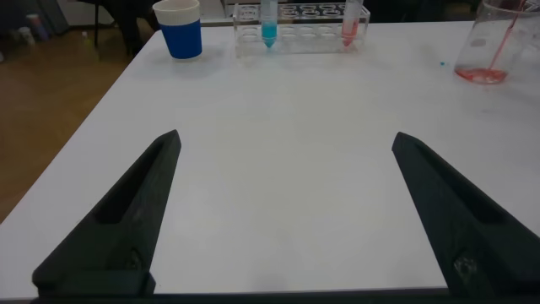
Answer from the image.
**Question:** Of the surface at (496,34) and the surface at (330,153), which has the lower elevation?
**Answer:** the surface at (330,153)

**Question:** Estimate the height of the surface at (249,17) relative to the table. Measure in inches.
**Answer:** 2.3in

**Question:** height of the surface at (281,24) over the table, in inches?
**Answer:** 1.8in

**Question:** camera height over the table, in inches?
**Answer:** 8.9in

